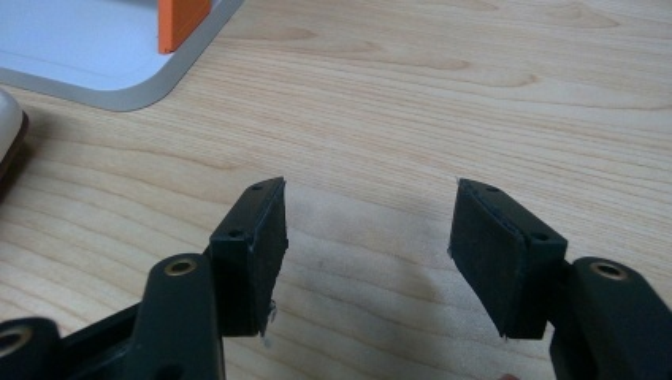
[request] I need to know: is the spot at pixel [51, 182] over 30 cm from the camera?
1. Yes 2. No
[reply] 2
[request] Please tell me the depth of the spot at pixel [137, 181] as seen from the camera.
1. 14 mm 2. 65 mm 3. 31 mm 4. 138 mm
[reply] 4
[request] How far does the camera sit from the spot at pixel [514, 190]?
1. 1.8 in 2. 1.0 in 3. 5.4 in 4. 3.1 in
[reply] 3
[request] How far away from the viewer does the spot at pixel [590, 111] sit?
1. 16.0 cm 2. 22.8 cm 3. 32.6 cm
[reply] 1
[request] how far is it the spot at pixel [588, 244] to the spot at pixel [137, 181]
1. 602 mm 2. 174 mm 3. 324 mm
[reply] 2
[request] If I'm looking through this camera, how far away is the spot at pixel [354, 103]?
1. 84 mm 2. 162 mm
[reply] 2
